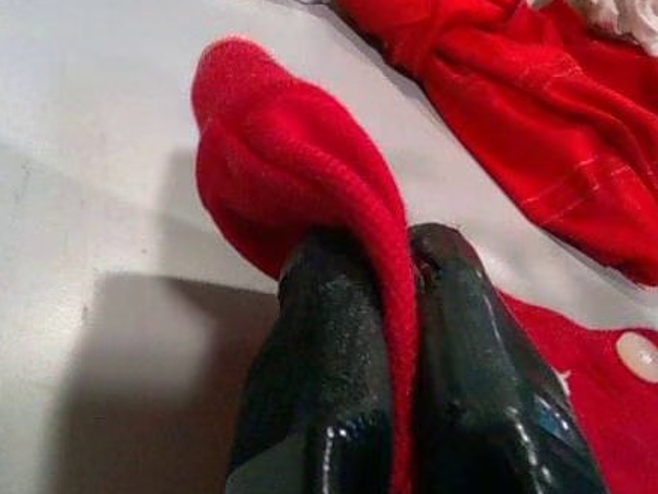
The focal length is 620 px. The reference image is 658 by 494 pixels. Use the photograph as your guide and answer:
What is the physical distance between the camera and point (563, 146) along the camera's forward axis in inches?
13.24

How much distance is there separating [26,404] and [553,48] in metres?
0.386

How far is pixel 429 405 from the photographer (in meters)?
0.062

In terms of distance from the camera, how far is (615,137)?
347 mm

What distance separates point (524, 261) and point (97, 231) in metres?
0.197

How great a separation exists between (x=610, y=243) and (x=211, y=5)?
0.258 m

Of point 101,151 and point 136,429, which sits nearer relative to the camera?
point 136,429

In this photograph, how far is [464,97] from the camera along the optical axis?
1.193 feet

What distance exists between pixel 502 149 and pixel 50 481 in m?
0.289

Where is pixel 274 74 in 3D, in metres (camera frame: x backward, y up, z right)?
(-0.102, 0.030, -0.009)

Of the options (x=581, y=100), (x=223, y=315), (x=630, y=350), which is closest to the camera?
(x=630, y=350)

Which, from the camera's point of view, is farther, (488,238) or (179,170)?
(488,238)

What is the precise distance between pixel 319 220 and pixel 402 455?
3.2 cm

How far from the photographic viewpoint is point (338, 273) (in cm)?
7.0

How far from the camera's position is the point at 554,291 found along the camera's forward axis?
0.921 feet

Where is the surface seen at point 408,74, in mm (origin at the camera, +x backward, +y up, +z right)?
(-400, 115, 53)

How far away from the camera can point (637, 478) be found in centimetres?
10.8

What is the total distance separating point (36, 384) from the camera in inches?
5.35

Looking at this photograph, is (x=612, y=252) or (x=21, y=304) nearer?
(x=21, y=304)

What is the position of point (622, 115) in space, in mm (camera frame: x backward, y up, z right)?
(-351, 77, 172)

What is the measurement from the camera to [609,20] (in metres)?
0.455

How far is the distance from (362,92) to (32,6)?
177 mm

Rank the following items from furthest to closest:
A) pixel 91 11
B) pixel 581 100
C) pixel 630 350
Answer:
pixel 581 100 > pixel 91 11 > pixel 630 350
